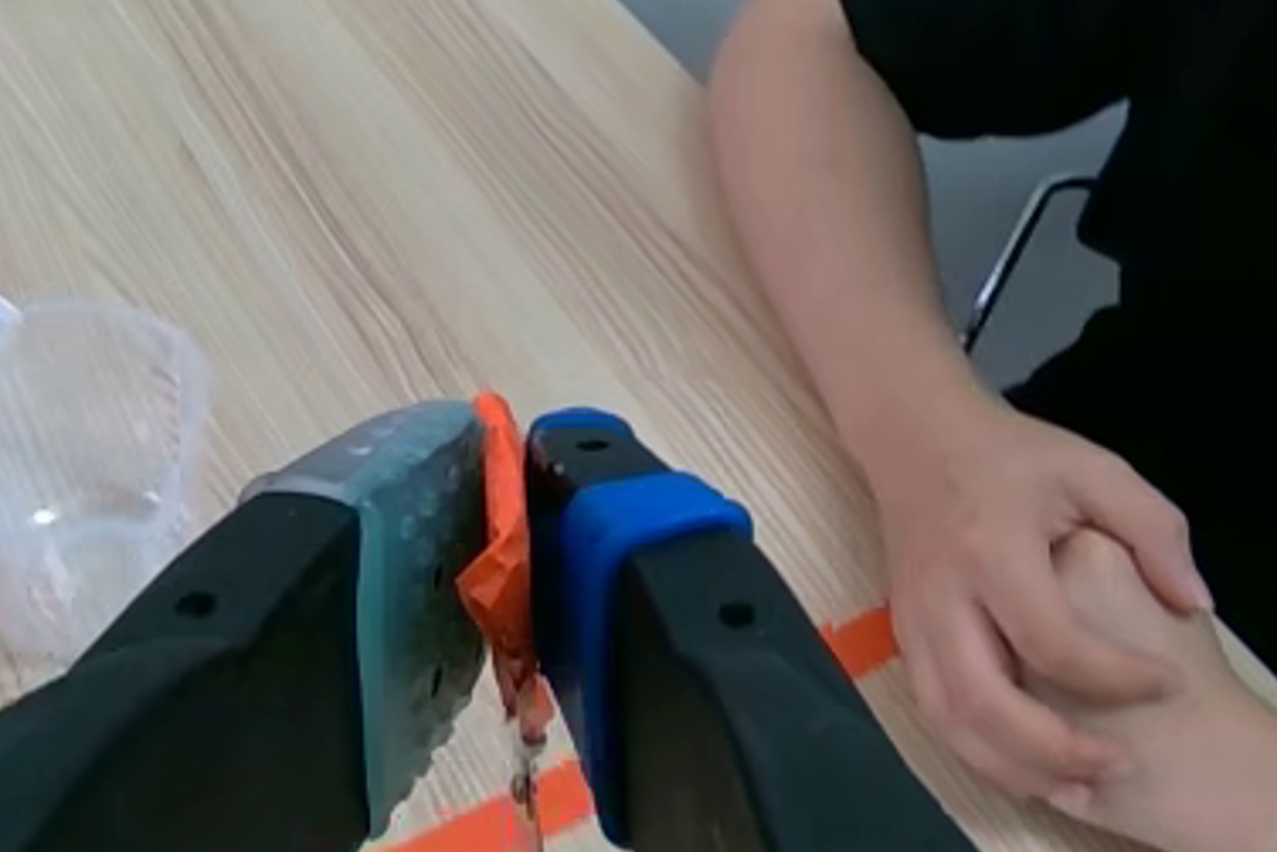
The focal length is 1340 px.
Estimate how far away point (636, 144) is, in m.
0.65
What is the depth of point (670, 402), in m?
0.55
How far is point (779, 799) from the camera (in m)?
0.07
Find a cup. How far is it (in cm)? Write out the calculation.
Position in the image: (39, 432)
Edges: (4, 638), (58, 299)
Span in the image = √((58 − 4)² + (638 − 299)²) = 343 px
Physical span ≈ 10.9 cm
Depth = focal length × physical span / span in the image = 1340 × 10.9 / 343 = 42.6 cm
